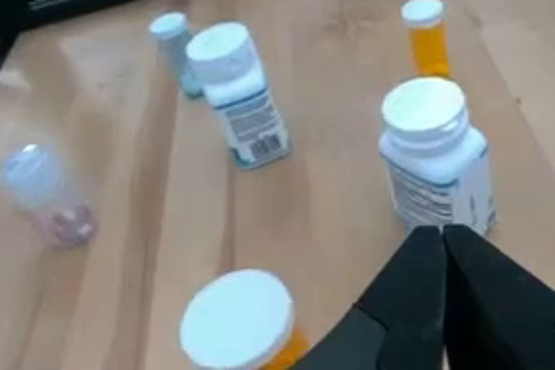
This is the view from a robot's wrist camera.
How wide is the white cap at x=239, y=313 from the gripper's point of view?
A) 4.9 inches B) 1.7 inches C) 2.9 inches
B
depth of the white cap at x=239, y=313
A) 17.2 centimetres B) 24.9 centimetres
B
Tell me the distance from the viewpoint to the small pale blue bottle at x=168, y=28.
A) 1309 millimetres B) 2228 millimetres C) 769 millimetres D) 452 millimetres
D
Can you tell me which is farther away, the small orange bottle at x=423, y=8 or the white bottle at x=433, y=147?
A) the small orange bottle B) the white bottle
A
